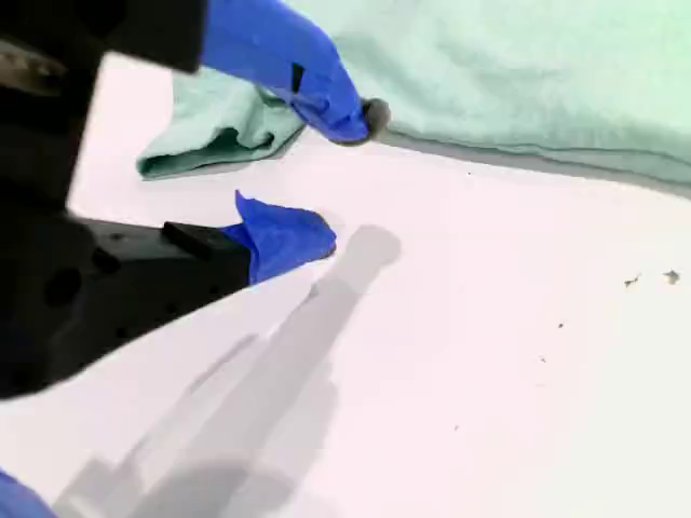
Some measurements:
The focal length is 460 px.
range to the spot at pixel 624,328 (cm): 13
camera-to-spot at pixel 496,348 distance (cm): 13
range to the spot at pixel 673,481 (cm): 10
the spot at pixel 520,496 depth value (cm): 11
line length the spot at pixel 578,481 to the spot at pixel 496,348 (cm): 4
